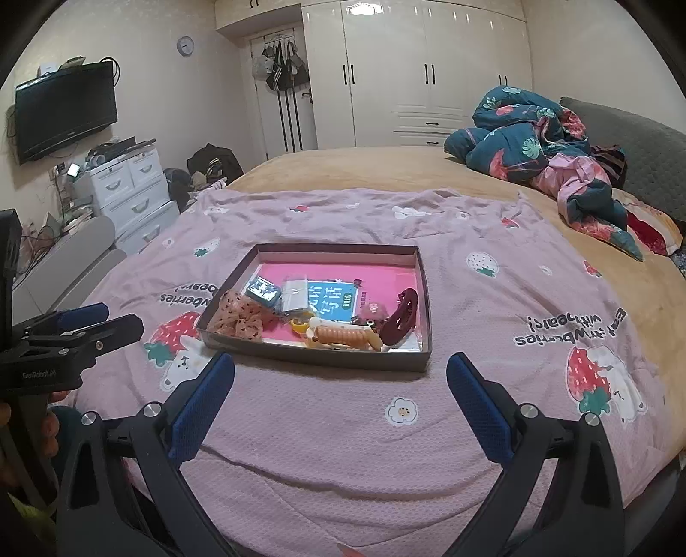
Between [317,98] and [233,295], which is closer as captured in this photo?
[233,295]

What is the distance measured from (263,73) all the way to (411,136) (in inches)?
78.76

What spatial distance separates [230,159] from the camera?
2.079 metres

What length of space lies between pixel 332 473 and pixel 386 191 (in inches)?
28.39

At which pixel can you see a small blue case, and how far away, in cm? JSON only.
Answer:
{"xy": [263, 289], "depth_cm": 35.4}

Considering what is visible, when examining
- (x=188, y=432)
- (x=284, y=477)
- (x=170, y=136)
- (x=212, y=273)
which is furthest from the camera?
(x=170, y=136)

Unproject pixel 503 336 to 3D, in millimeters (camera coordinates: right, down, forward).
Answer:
(219, 74, 298)

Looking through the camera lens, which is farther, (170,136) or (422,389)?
(170,136)

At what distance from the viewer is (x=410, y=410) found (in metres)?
0.243

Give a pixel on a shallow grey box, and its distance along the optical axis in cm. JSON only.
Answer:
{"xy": [317, 352], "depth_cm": 28.5}

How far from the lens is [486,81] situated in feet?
5.724

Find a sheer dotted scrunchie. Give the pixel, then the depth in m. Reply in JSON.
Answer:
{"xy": [239, 318], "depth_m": 0.347}

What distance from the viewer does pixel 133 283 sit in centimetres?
46.3

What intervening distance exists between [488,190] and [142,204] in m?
1.754

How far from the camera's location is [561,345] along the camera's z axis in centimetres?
26.3

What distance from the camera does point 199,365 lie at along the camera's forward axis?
303 millimetres

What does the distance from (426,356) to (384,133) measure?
262.6 centimetres

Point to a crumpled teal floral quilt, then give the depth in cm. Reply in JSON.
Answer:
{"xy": [536, 137], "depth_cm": 75.7}

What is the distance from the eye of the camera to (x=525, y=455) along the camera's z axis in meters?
0.046

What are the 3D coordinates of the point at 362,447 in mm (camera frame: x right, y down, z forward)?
(21, 159, 215)

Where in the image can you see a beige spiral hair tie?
(346, 335)

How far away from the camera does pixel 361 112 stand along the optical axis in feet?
7.333

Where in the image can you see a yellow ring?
(299, 326)
